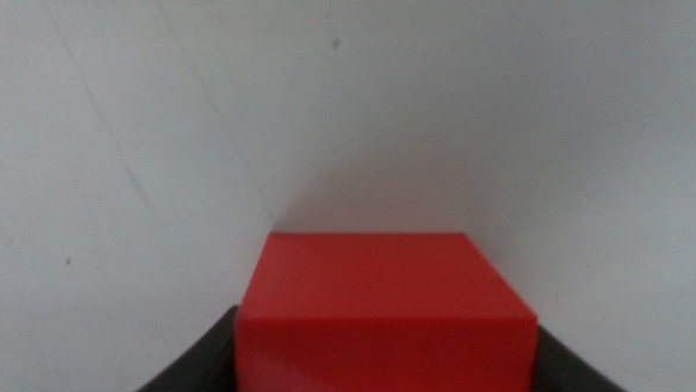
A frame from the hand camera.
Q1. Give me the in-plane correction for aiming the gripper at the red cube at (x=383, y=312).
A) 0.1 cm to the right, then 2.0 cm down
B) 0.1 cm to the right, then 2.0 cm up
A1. B

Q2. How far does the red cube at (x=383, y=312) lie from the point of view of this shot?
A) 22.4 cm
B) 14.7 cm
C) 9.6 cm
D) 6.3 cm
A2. C

